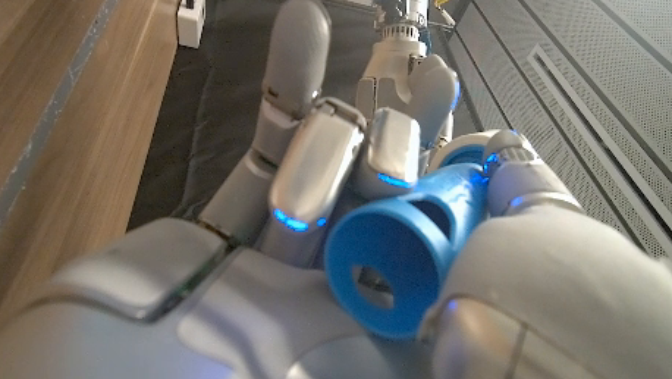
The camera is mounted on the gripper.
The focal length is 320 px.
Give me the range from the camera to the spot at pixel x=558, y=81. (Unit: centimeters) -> 120.3
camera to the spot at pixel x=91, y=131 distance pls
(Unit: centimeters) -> 37.5
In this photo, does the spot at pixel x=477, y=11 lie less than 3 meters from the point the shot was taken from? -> yes
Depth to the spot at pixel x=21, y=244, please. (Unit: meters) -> 0.258
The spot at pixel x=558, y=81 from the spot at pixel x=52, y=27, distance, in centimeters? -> 142.9
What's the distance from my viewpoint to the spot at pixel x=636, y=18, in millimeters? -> 1009
